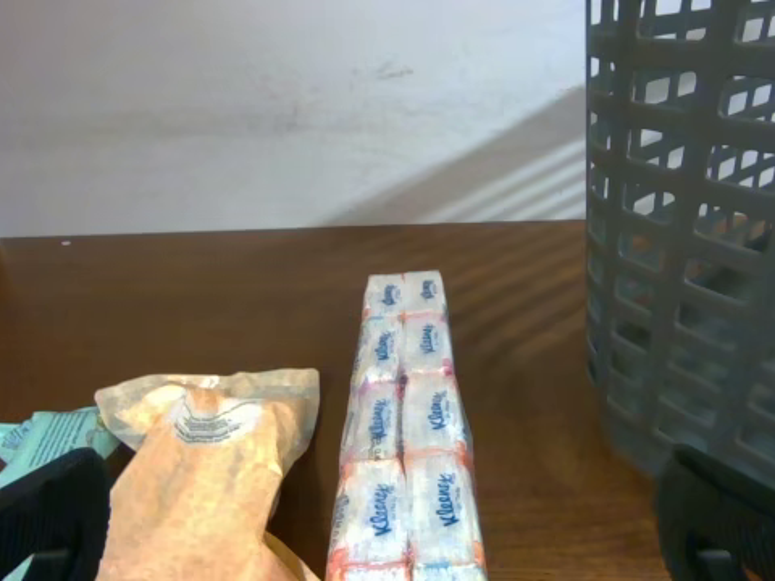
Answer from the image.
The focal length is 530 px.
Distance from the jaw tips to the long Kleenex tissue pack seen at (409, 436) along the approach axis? 11.9 cm.
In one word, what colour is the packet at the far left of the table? Teal
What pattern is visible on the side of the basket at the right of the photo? The side of the basket has a grid of open holes.
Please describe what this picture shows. A brown table holds a tan pouch, a teal packet, a pack of Kleenex tissues and a grey basket, with a pale wall behind them and dark gripper fingers at the lower edges.
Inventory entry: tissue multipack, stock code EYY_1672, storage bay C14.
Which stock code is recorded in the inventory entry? EYY_1672
